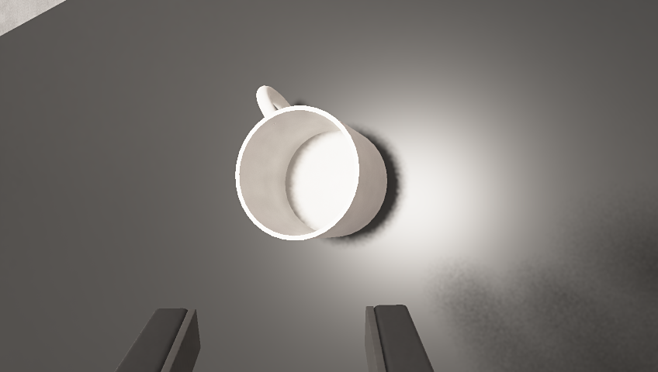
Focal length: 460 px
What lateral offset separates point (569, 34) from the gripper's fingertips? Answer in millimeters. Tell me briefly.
Roughly 192 mm to the right.
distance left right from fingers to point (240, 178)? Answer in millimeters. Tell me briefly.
About 45 mm to the left.
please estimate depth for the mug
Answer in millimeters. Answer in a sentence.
That's 386 mm.
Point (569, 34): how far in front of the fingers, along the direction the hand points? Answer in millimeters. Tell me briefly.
About 238 mm, forward only.
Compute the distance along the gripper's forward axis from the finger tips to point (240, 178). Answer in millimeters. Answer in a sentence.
Point (240, 178) is 206 mm ahead.
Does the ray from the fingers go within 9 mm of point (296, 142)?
No.
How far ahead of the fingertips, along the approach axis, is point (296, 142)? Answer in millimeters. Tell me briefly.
268 mm forward.
